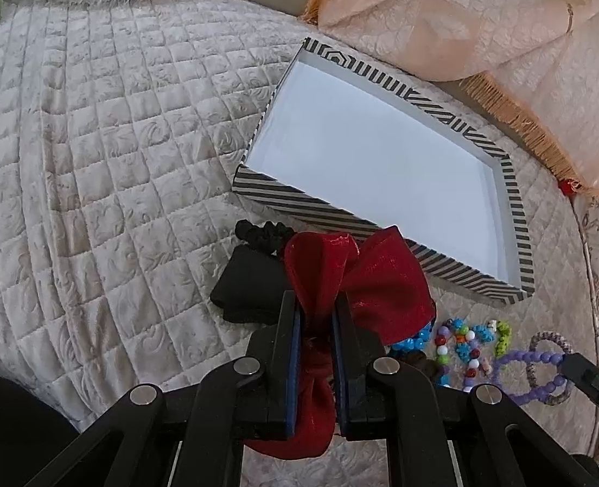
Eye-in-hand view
Pixel (214, 219) appears at a camera distance of 249 mm.
In camera coordinates, pixel (322, 365) has a depth of 115 mm.
Looking through the camera, the red fabric bow seen at (372, 281) is about 122 mm away.
How much farther pixel (252, 96) is than pixel (225, 418) from the camera: 261 mm.
From the lens, pixel (36, 226) is about 188 mm away.
The z-distance from the camera to pixel (31, 244) is 183 mm.
From the look of it, pixel (147, 276) is 210 mm from the camera.
